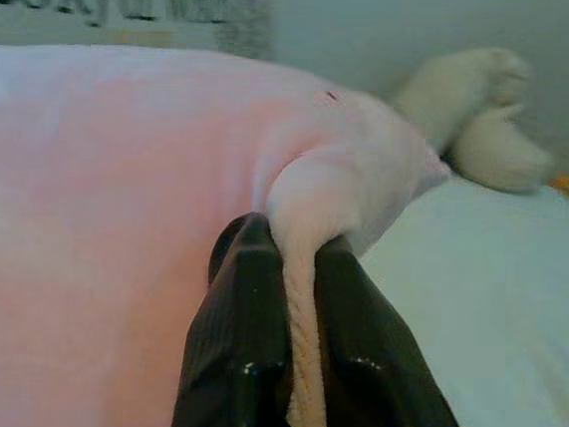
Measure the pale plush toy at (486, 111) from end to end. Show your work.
Physical size ≈ 36.0 cm
Edges: (434, 59), (549, 174)
Size in the image = √((549 - 434)² + (174 - 59)²) = 163 px
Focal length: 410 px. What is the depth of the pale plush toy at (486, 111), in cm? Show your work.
Depth = focal length × physical size / size in the image = 410 × 36.0 / 163 = 90.6 cm
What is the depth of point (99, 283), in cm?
10.3
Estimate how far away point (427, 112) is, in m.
0.92
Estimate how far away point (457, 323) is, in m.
0.45
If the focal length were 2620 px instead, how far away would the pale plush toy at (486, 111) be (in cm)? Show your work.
Depth = focal length × physical size / size in the image = 2620 × 36.0 / 163 = 578.7 cm
